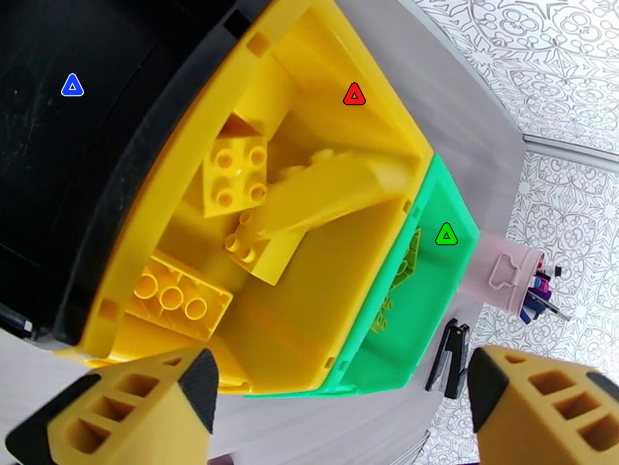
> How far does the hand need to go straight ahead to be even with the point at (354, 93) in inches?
3.5 inches
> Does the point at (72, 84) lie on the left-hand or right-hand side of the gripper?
Left
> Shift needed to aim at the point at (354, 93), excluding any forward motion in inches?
Right by 0.3 inches, up by 2.4 inches
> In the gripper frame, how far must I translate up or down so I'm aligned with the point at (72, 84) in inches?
Up by 3.2 inches
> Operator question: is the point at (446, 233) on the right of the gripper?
Yes
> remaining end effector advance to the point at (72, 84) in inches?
2.6 inches
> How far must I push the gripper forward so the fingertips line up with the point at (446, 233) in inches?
6.2 inches
